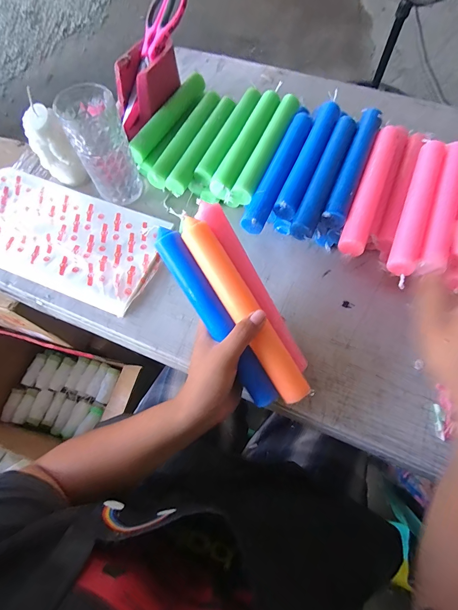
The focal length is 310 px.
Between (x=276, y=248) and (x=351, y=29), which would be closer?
(x=276, y=248)

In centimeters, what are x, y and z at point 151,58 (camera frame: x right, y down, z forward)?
(-11.4, -36.4, 45.2)

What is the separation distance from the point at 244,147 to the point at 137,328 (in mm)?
279

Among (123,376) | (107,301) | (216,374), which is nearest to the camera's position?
(216,374)

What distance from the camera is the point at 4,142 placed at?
0.723 metres

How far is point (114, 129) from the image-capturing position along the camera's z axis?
376mm

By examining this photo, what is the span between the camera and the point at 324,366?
14.33 inches

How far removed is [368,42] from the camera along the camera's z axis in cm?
179.8

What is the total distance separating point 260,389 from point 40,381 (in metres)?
0.913

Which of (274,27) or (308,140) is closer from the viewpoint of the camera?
(308,140)

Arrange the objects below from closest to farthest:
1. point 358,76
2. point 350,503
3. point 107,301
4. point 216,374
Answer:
point 216,374
point 107,301
point 350,503
point 358,76

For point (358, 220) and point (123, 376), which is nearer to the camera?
point (358, 220)

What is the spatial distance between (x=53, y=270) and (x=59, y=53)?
233.6cm

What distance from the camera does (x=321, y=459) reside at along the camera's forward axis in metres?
0.478

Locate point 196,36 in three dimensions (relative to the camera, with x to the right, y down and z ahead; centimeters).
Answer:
(-19.6, -163.7, 186.8)

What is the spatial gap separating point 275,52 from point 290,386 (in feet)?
7.383

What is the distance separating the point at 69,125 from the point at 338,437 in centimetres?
46.6

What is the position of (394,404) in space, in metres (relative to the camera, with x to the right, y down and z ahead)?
(0.184, 0.111, 0.342)

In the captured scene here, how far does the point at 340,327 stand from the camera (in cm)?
38.1

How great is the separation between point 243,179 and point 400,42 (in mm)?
1941

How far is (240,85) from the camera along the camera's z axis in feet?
1.878

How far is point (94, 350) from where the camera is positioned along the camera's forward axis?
810mm

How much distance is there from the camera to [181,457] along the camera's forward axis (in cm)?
40.7
